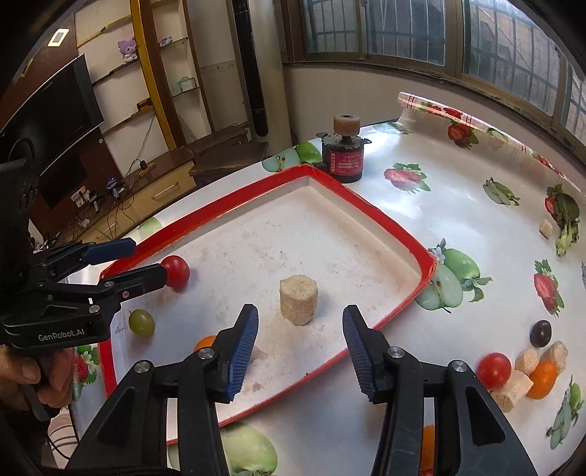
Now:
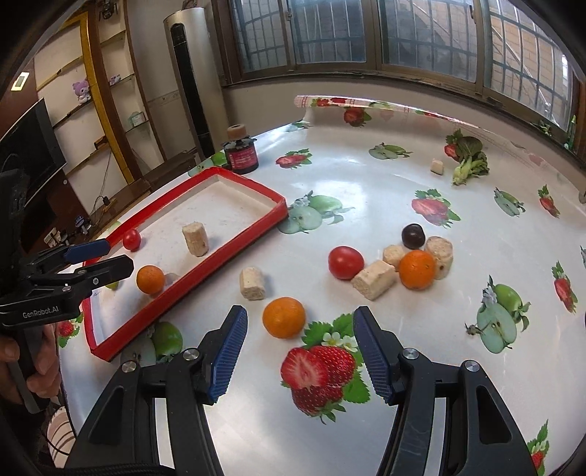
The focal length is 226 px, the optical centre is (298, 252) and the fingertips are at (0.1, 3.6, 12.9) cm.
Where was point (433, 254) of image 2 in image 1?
[556, 366]
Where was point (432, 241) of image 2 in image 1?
[556, 348]
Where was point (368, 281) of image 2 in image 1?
[514, 402]
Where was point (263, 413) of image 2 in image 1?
out of view
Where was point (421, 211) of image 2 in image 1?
[540, 292]
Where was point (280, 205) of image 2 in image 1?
[431, 271]
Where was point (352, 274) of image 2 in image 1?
[497, 386]
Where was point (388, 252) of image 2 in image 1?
[527, 359]
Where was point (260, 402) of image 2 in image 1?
out of view
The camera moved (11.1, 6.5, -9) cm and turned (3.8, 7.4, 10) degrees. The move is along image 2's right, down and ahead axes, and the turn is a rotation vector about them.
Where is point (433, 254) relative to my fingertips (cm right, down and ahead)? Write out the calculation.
Same point in image 1: (556, 366)
Lens distortion: too large to triangulate
Estimated depth ≈ 18.9 cm
Right of the camera ≈ 12.9 cm
Down from the camera ≈ 0.2 cm
From the fingertips = (right, down, depth) - fingertips = (12.9, 0.2, 18.9) - (0.1, 3.6, 12.9) = (12.8, -3.4, 6.0) cm
Between the fingers? no
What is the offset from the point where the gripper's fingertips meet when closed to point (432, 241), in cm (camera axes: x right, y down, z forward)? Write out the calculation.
Same point in image 1: (556, 348)
Lens distortion: too large to triangulate
Estimated depth ≈ 20.0 cm
Right of the camera ≈ 13.5 cm
Down from the camera ≈ -1.1 cm
From the fingertips = (right, down, depth) - fingertips = (13.5, -1.1, 20.0) - (0.1, 3.6, 12.9) = (13.4, -4.7, 7.1) cm
Between the fingers? no
